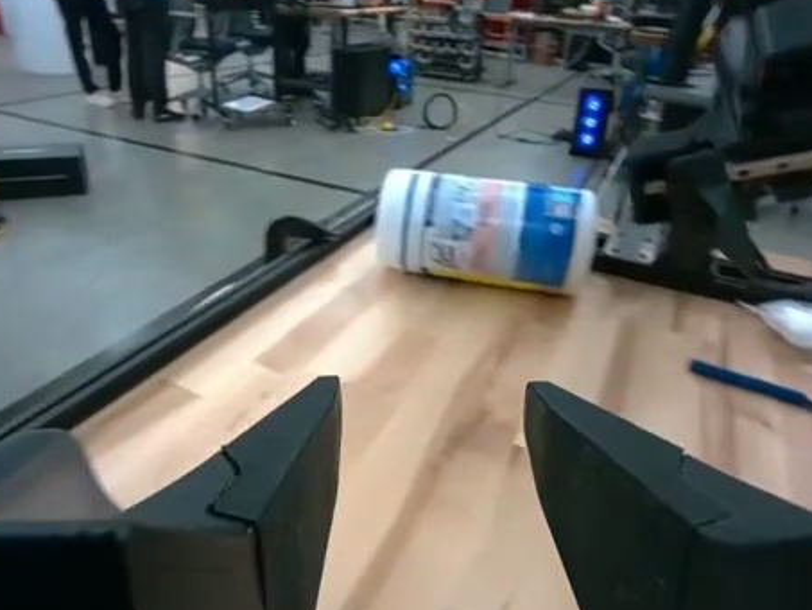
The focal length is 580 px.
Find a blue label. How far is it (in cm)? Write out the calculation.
Position in the image: (484, 230)
Edge pixels: (423, 224), (571, 239)
Size in the image = sqrt((571 - 423)^2 + (239 - 224)^2) = 149 px
Actual size: about 14.1 cm
Distance = focal length * actual size / size in the image = 580 * 14.1 / 149 = 54.9 cm
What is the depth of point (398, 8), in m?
4.852
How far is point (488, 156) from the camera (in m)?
3.883
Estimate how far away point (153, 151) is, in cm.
369.8
